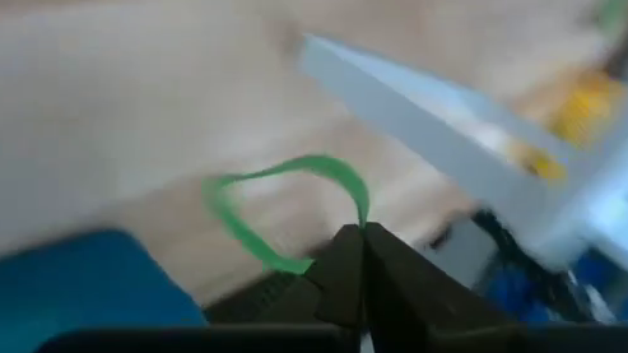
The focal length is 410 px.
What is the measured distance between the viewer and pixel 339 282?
0.07 metres

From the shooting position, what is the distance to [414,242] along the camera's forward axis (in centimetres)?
46.7

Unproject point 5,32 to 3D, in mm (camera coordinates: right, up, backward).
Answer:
(-91, 43, -122)

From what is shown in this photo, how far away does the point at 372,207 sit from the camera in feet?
1.13

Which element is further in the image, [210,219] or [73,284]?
[210,219]

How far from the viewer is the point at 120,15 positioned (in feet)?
0.46

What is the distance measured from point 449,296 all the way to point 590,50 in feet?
1.67

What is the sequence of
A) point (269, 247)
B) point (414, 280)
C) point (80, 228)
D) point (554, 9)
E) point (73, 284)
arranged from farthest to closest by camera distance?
point (554, 9) > point (269, 247) > point (80, 228) > point (73, 284) > point (414, 280)

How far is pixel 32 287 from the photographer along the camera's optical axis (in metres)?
0.15

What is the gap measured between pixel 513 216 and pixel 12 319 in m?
0.17

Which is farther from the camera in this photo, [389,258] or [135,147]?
[135,147]

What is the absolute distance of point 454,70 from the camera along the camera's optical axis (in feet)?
0.97

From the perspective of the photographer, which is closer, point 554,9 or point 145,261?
point 145,261

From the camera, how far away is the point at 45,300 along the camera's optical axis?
0.15m

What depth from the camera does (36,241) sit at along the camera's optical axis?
0.17 meters

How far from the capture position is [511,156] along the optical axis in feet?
1.64

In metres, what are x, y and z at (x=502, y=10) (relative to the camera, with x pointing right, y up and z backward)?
(0.135, 0.118, -0.287)

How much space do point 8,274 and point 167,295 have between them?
0.191 feet

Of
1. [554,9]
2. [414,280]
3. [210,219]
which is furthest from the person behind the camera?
[554,9]

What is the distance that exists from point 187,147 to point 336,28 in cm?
9.2

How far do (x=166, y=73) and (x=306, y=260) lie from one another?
20.4cm

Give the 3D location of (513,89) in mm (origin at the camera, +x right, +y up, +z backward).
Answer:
(191, 83, -384)

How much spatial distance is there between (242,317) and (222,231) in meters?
0.07
